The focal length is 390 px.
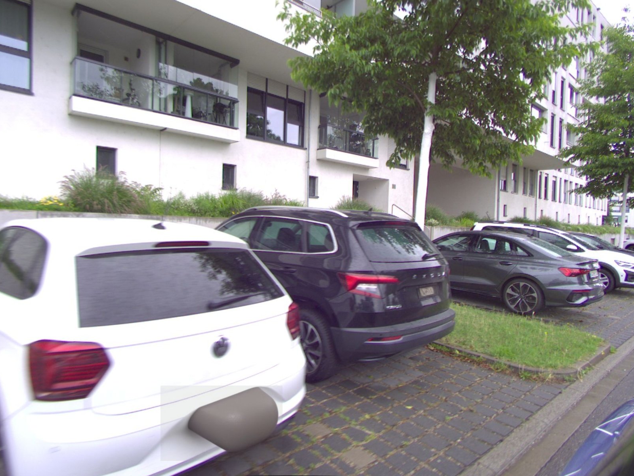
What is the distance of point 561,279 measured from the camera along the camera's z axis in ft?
22.9

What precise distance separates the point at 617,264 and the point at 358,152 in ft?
32.7

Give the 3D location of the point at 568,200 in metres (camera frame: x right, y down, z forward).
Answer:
(25.37, -3.73, 41.67)

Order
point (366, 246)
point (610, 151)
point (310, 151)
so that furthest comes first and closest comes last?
1. point (610, 151)
2. point (310, 151)
3. point (366, 246)

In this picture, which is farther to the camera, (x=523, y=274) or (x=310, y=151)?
(x=310, y=151)

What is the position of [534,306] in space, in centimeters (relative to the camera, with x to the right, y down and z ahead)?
(385, 117, 727)

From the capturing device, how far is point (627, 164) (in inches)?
631

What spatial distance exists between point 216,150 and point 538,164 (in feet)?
98.4

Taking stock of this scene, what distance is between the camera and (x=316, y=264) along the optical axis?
3668 millimetres

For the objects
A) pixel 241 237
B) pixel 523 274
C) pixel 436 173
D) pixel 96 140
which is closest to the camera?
pixel 241 237

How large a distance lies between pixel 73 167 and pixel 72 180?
0.27 metres

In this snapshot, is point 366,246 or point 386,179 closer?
point 366,246

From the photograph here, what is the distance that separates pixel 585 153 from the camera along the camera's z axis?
61.4 ft

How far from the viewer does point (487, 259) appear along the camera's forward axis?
25.6 feet

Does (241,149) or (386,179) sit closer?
(241,149)

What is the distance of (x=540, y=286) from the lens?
7.14 m

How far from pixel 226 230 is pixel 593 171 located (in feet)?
61.0

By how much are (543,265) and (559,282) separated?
352mm

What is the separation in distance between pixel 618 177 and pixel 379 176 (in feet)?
33.0

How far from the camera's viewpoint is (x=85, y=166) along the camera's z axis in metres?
8.46

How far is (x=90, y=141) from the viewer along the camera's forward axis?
10.4 m

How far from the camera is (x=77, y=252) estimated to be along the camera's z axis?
185 cm

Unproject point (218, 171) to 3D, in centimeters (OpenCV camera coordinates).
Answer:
(-337, -217, 1315)
